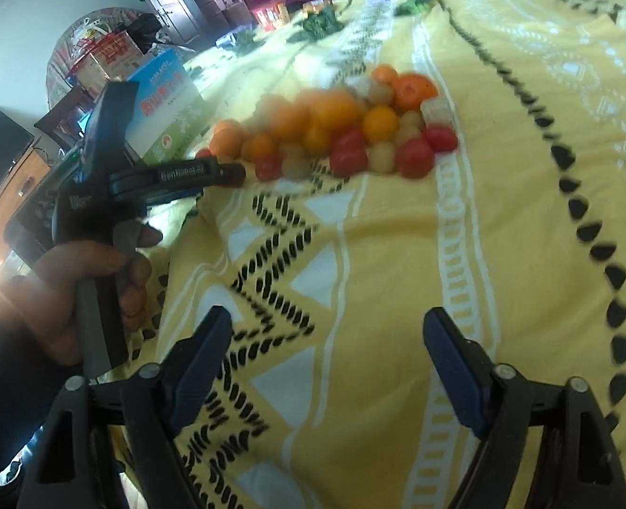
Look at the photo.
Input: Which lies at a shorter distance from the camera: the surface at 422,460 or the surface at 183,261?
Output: surface at 422,460
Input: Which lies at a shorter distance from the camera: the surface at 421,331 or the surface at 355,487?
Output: surface at 355,487
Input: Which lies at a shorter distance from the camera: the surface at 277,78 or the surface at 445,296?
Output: surface at 445,296
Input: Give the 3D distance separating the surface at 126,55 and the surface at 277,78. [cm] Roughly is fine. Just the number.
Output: 177
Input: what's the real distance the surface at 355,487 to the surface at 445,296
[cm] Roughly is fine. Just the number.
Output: 10
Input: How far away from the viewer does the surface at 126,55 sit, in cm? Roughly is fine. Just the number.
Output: 125
